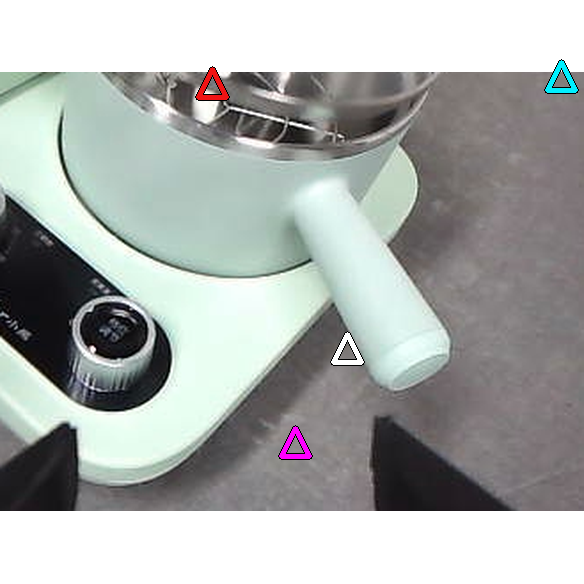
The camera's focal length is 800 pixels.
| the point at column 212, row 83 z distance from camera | 28.9 centimetres |
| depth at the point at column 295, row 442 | 39.1 centimetres |
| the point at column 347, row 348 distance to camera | 43.3 centimetres |
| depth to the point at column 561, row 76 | 64.3 centimetres |
